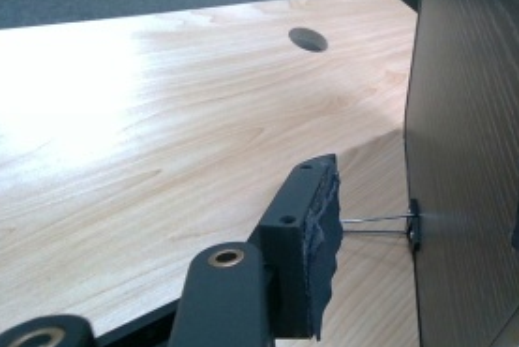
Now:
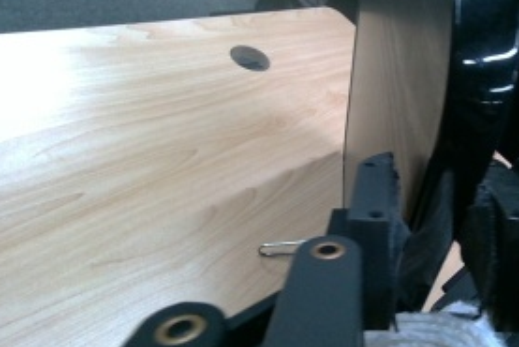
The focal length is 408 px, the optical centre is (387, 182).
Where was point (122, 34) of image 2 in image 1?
[187, 19]
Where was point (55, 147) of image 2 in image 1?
[133, 126]
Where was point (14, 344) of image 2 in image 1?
[108, 311]
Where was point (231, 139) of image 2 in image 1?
[295, 118]
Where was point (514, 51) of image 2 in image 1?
moved
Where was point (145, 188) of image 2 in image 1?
[217, 165]
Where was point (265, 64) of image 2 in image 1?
[322, 45]
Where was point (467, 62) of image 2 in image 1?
moved
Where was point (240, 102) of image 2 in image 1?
[302, 82]
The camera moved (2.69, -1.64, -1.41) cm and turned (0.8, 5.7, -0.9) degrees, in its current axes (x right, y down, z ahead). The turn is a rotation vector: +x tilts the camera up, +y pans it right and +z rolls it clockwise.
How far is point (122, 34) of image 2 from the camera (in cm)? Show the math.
Match in image 1: (187, 19)
Lens distortion: small
Without the rotation = (187, 19) rotated by (-0.8, -5.7, 0.9) degrees = (138, 13)
Disparity in y = 13 - 34 = -21 px
Pixels from centre = 13 - 182 = -169 px
Depth = (focal length × move down - pixels from centre × move ahead) / disparity = (408 × (-1.64) - (-169) × (-1.41)) / (-21) = (-669.12 - 238.29) / (-21) = -907.41 / (-21) = 43.2 cm
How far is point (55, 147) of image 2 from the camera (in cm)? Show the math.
Match in image 1: (133, 126)
Lens distortion: small
Without the rotation = (133, 126) rotated by (-0.8, -5.7, 0.9) degrees = (74, 123)
Disparity in y = 123 - 147 = -24 px
Pixels from centre = 123 - 182 = -59 px
Depth = (focal length × move down - pixels from centre × move ahead) / disparity = (408 × (-1.64) - (-59) × (-1.41)) / (-24) = (-669.12 - 83.19) / (-24) = -752.31 / (-24) = 31.3 cm
